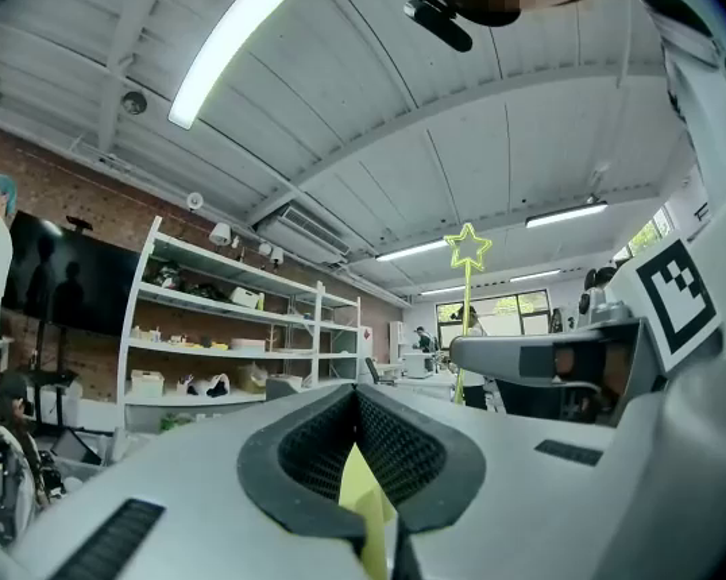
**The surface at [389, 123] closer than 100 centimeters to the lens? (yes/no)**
No.

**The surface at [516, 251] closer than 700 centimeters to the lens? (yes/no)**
Yes.

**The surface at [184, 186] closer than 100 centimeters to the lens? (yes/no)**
No.

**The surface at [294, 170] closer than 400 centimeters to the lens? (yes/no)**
Yes.

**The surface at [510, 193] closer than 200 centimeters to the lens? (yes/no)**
No.

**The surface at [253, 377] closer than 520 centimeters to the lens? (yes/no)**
Yes.

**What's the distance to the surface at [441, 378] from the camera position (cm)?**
Relative to the camera, the surface at [441, 378] sits at a depth of 276 centimeters.

